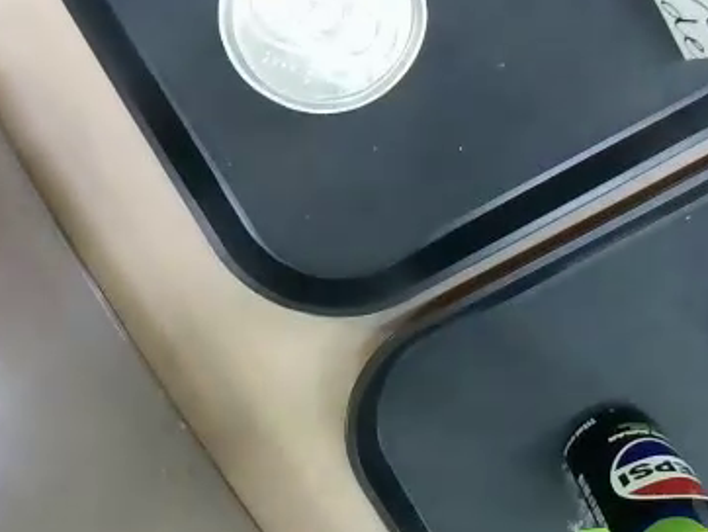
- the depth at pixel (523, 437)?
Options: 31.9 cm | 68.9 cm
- 31.9 cm
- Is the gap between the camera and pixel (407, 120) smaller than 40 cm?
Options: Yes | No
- Yes
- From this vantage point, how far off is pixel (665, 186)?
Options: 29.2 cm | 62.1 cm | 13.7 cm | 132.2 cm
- 29.2 cm
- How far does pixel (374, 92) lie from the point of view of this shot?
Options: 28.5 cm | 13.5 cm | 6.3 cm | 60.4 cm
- 28.5 cm
